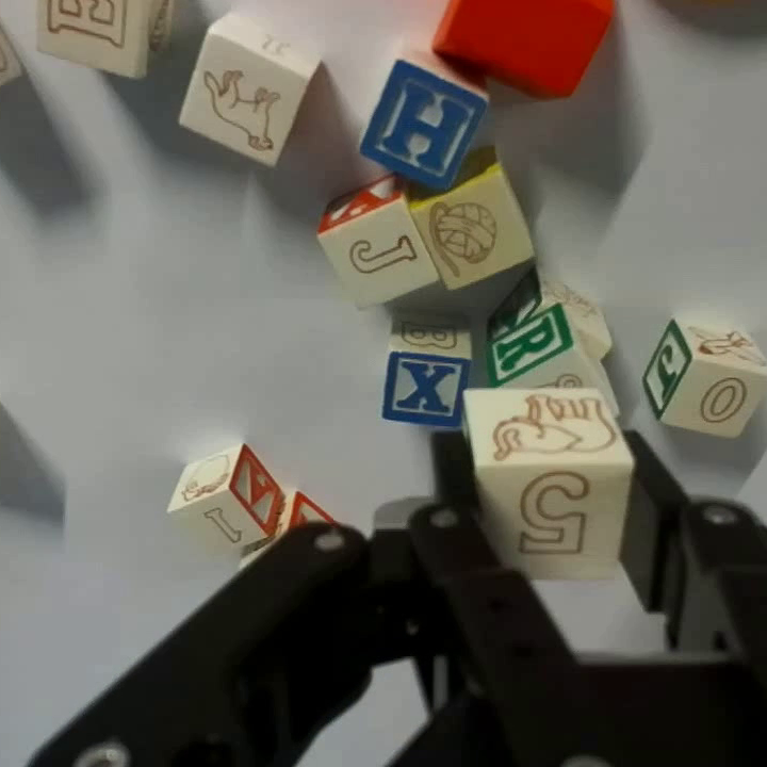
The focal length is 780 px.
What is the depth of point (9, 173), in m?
0.269
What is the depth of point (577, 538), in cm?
15.6
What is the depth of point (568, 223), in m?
0.268
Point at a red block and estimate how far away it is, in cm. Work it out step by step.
Pixel: (527, 41)
Opposite edges: (435, 49), (597, 49)
Apparent size = 597 - 435 = 162 px
Actual size ≈ 4.5 cm
Distance = focal length × actual size / apparent size = 780 × 4.5 / 162 = 21.7 cm
